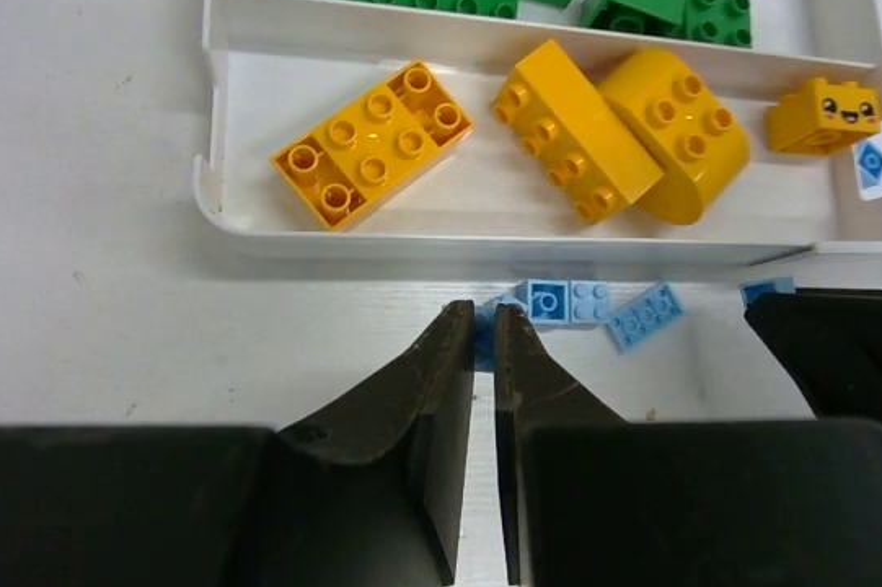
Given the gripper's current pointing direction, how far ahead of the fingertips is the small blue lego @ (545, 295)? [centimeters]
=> Roughly 5.1 cm.
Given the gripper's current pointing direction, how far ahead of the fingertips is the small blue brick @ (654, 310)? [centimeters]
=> Roughly 5.8 cm.
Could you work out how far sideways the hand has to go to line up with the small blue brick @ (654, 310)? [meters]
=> Estimate: 0.060 m to the right.
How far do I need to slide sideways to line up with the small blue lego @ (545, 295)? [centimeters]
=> Looks like 1.6 cm to the right.
